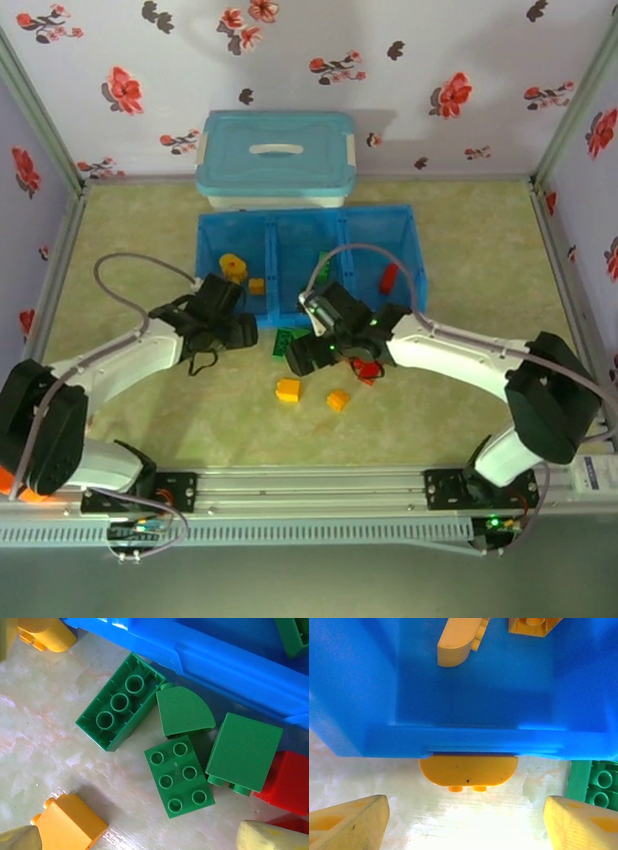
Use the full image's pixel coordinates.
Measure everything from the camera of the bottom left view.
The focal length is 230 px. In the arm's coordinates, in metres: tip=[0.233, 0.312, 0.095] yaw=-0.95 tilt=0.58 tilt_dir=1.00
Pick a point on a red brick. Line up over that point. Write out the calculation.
Red brick: at (294, 782)
Where the gripper would land: (160, 807)
Gap right in the picture ≈ 0.076 m
Gap up in the picture ≈ 0.017 m
Picture right, in the arm's axes = (cos(yaw), sin(yaw)) = (cos(-0.95), sin(-0.95)) = (0.582, -0.813)
Picture up, in the arm's axes = (-sin(yaw), cos(yaw)) = (0.813, 0.582)
Move = gap right × picture right + gap up × picture up = 0.076 × (0.582, -0.813) + 0.017 × (0.813, 0.582) = (0.058, -0.052) m
Target = tip + move = (0.233, 0.312) + (0.058, -0.052) = (0.291, 0.260) m
Length of the move = √(0.058² + (-0.052)²) = 0.078 m
Lined up before moving (within 0.02 m)? 0.078 ≥ 0.02, so no
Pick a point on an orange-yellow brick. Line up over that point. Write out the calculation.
Orange-yellow brick: at (69, 833)
Where the gripper would land: (160, 807)
Gap right in the picture ≈ -0.059 m
Gap up in the picture ≈ -0.017 m
Picture right, in the arm's axes = (cos(yaw), sin(yaw)) = (cos(-0.95), sin(-0.95)) = (0.582, -0.813)
Picture up, in the arm's axes = (-sin(yaw), cos(yaw)) = (0.813, 0.582)
Move = gap right × picture right + gap up × picture up = -0.059 × (0.582, -0.813) + (-0.017) × (0.813, 0.582) = (-0.048, 0.038) m
Target = tip + move = (0.233, 0.312) + (-0.048, 0.038) = (0.185, 0.350) m
Length of the move = √((-0.048)² + 0.038²) = 0.061 m
Lined up before moving (within 0.02 m)? 0.061 ≥ 0.02, so no
